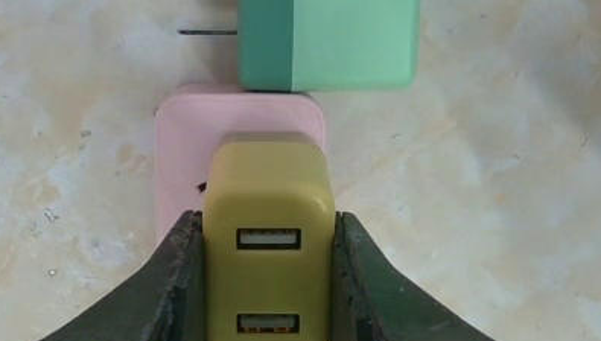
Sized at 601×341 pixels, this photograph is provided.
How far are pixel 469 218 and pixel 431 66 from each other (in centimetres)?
4.9

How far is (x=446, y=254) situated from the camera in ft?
0.686

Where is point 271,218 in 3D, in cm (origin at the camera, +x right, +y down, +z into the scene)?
(-0.6, 0.9, 12.5)

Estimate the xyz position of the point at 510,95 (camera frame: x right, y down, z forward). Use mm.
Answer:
(62, -22, 196)

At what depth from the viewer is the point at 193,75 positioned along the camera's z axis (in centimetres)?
18.9

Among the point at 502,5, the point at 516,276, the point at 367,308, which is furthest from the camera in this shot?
the point at 516,276

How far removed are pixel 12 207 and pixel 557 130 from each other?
16.6cm

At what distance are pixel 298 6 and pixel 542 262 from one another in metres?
0.116

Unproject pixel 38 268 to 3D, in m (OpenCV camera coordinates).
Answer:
(-0.082, 0.031, 0.203)

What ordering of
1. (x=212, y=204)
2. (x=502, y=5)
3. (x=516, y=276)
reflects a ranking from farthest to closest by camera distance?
(x=516, y=276) > (x=502, y=5) > (x=212, y=204)

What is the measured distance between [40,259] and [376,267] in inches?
5.20

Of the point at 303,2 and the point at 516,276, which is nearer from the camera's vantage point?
the point at 303,2

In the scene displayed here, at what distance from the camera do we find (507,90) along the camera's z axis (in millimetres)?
195

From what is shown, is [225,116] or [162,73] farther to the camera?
[162,73]

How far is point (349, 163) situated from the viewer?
199mm

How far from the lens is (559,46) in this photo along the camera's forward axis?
192 mm

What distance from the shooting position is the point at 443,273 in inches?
8.31

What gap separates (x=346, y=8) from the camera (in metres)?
0.160

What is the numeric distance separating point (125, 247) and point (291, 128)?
0.073 m

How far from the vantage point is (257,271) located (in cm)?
12.8

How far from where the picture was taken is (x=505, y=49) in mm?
192

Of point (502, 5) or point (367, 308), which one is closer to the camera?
point (367, 308)

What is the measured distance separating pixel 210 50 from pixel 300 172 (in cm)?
7.2
